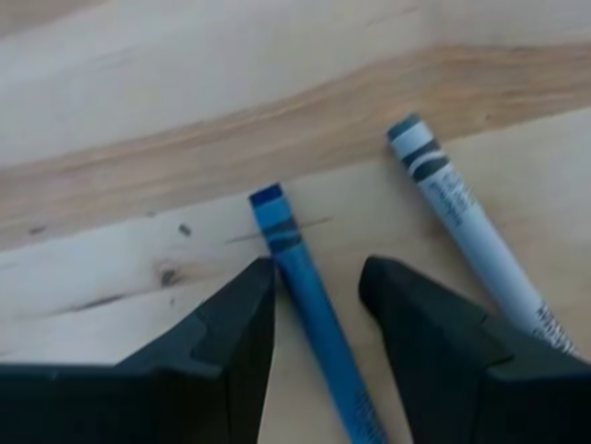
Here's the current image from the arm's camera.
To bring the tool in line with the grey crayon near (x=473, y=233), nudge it right.
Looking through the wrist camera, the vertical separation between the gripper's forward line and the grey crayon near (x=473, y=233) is 2.0 centimetres up.
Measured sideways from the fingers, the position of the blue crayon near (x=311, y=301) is 0.6 centimetres to the left.
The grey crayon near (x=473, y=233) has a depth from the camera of 8.8 centimetres.
